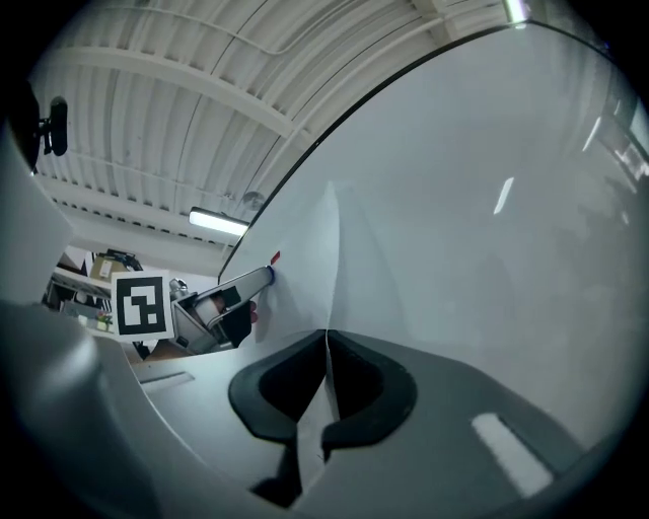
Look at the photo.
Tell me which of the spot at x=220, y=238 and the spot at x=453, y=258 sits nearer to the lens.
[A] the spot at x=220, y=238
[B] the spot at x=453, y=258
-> [B]
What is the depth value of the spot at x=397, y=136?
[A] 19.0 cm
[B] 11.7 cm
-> [B]
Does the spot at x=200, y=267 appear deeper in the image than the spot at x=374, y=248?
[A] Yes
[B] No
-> [A]
